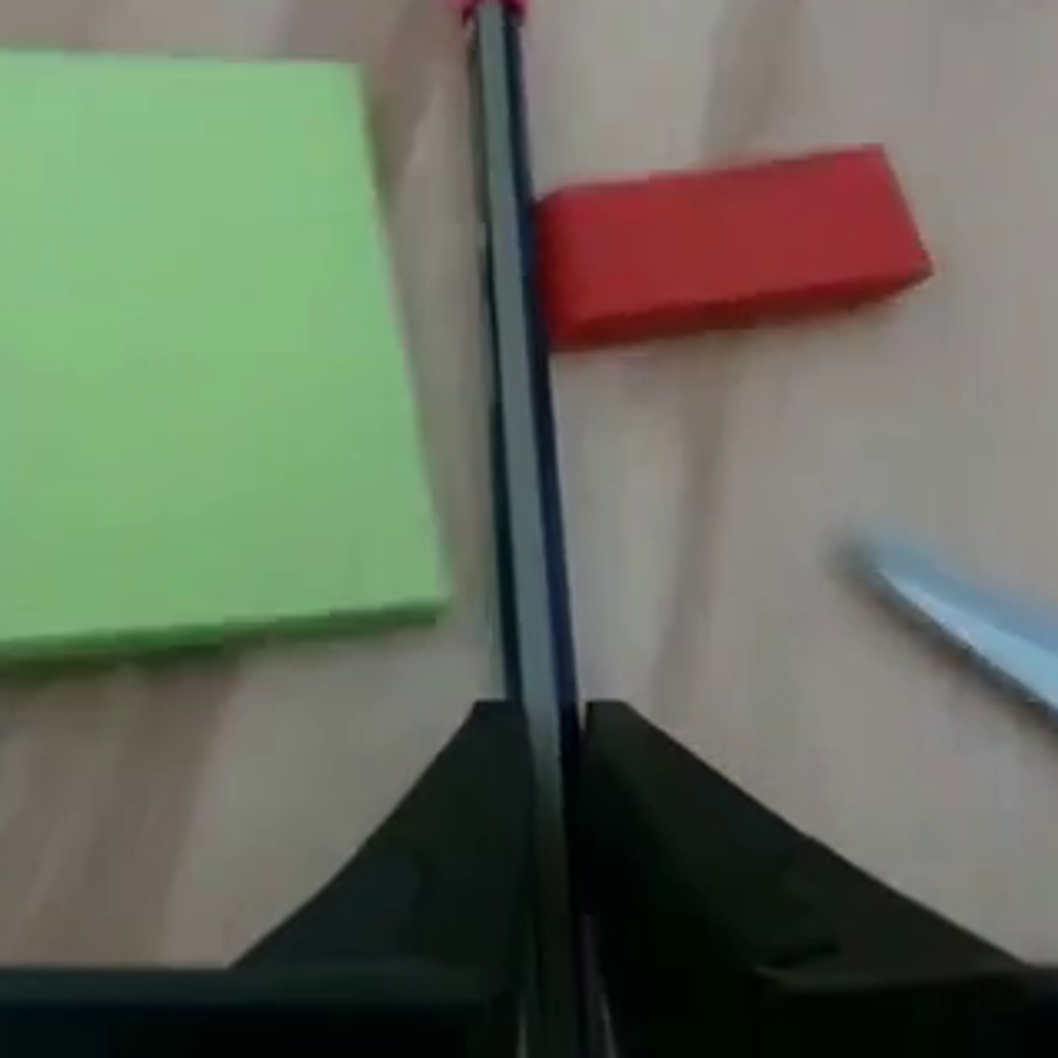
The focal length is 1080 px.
Operator: The red block at (683, 254), length end to end?
Robot: About 4.7 centimetres.
Operator: What's the distance to the red block at (683, 254) from the camera position?
Robot: About 13.1 centimetres.
